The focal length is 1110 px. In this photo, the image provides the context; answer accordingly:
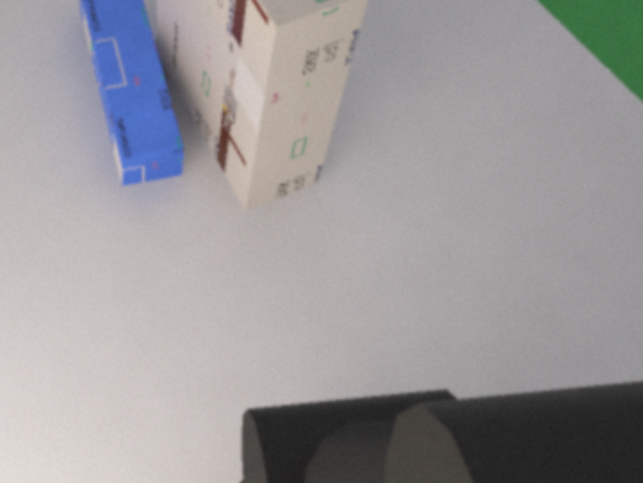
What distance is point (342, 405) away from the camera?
57.5 cm

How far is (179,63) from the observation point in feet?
2.75

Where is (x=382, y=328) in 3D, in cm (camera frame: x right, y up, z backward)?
(4.1, -6.1, -79.5)

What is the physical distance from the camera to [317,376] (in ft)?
2.53

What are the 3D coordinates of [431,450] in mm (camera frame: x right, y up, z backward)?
(25, -49, -266)

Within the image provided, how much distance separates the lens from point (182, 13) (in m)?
0.79

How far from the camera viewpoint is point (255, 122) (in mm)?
733

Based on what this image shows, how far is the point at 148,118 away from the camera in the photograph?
80.6cm

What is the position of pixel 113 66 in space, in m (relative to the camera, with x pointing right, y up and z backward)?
(-0.155, 0.131, -0.824)

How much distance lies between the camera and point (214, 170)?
839mm

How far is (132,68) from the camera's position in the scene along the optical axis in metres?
0.82

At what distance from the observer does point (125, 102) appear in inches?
31.88
